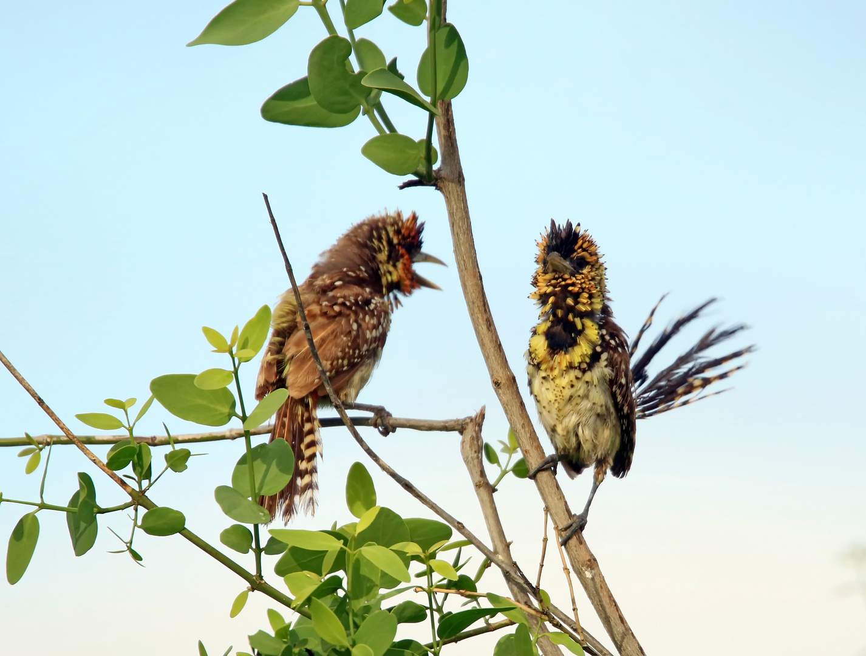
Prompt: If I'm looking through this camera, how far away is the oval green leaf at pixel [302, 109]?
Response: 526 millimeters

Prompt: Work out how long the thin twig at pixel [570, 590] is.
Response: 59 millimeters

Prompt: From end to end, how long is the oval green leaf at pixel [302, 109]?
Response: 44 millimeters

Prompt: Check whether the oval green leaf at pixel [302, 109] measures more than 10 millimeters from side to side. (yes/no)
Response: Yes

